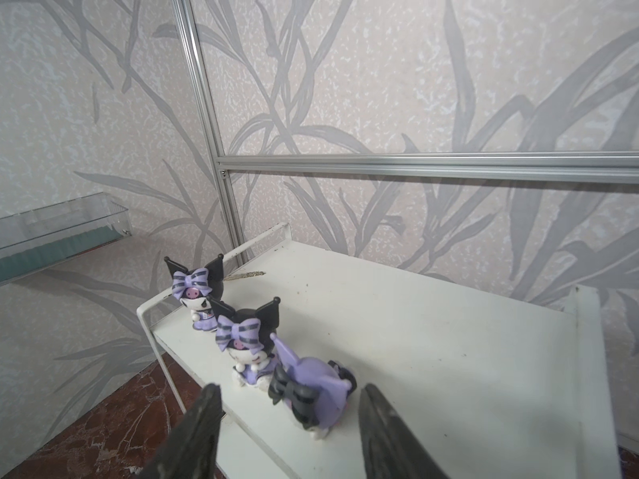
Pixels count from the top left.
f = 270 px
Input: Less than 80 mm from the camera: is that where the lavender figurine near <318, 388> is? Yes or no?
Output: No
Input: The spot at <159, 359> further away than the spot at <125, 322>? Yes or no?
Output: No
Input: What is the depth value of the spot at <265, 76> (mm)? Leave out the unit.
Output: 585
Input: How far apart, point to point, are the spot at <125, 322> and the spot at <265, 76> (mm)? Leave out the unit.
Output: 649
